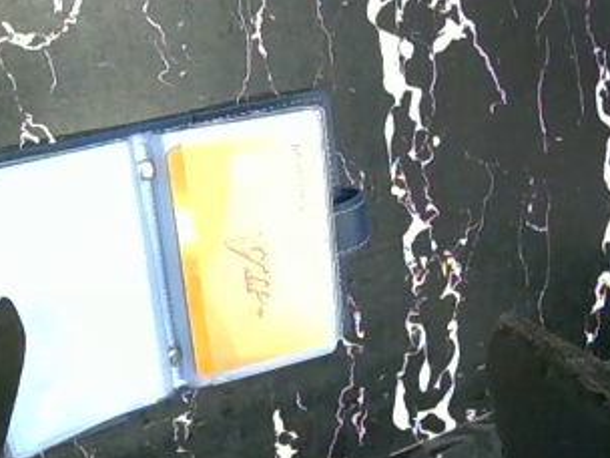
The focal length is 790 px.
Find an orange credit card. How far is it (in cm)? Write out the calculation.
Location: (249, 193)
Edges: (242, 134), (273, 359)
Span in pixels = √((273 − 242)² + (359 − 134)²) = 227 px
True span ≈ 8.6 cm
Distance from the camera = focal length × true span / span in pixels = 790 × 8.6 / 227 = 29.9 cm
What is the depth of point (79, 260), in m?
0.258
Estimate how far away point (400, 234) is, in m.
0.341
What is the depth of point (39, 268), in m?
0.253
